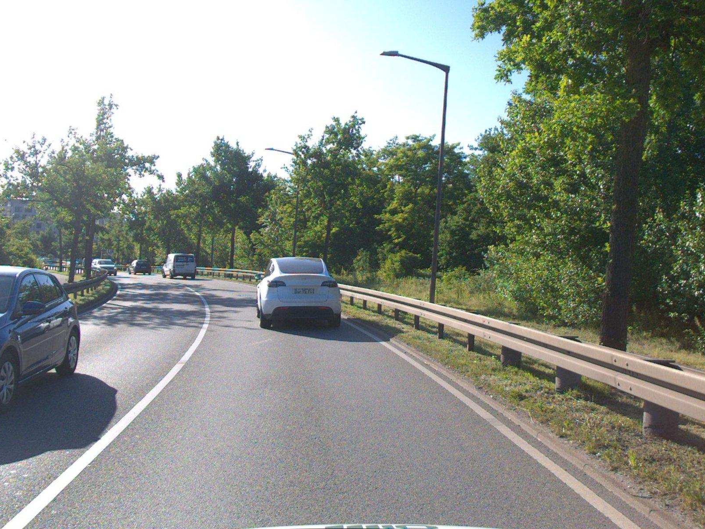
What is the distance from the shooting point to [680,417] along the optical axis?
19.5ft

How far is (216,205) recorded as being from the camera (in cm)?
5348

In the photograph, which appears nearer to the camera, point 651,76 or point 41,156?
point 651,76

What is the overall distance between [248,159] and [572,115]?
4892cm

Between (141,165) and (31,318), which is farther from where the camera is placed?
(141,165)

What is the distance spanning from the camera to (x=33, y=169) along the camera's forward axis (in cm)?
2753

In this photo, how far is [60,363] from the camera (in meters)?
8.88

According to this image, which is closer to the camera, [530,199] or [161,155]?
[530,199]

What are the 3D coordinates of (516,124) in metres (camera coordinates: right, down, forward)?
(4.61, -3.73, 20.00)

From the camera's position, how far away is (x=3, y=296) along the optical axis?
32.7 feet

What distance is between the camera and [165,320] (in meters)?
18.7

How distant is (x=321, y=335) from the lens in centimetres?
1497

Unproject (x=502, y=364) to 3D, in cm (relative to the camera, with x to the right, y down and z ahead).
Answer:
(206, 131, 979)

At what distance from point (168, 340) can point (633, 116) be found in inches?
370

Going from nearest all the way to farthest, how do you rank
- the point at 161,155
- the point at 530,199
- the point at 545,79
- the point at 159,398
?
1. the point at 159,398
2. the point at 545,79
3. the point at 530,199
4. the point at 161,155

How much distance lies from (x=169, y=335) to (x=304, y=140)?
690 inches

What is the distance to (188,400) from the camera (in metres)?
7.76

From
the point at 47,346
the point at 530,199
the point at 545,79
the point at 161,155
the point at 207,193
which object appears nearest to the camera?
the point at 47,346

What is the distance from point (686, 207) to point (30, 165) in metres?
22.9

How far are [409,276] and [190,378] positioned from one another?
117ft

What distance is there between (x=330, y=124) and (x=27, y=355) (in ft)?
84.4

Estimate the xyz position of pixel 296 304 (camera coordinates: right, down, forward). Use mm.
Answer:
(-1243, 850, 15690)

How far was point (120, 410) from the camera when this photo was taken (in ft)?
23.5
